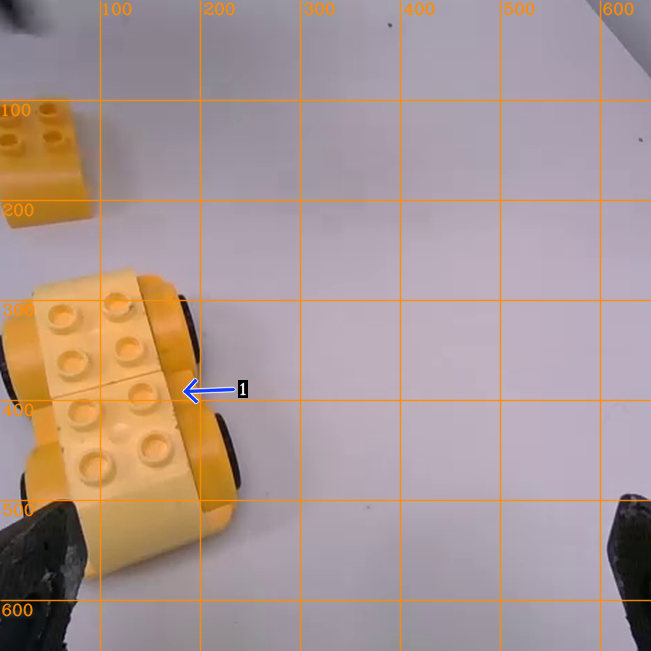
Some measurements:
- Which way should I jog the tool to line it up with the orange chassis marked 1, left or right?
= left
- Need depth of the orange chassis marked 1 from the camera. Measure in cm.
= 17.8
